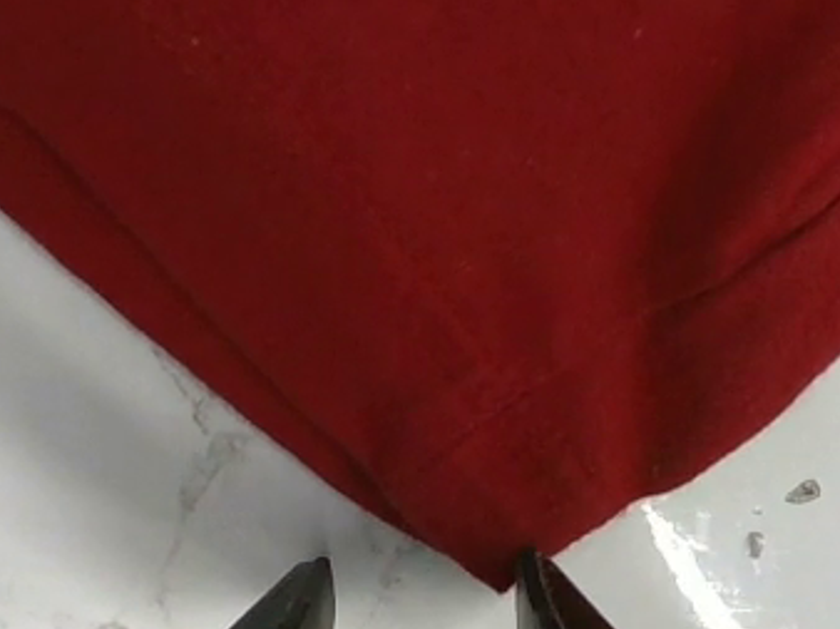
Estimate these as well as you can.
Q1. gripper pushed 40 millimetres where it points... still short of the crimson cloth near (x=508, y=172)?
Options: No | Yes
A1. No

Q2. Tell me the sideways distance I'd have to cover to line up with the crimson cloth.
A2. Right: 11 millimetres.

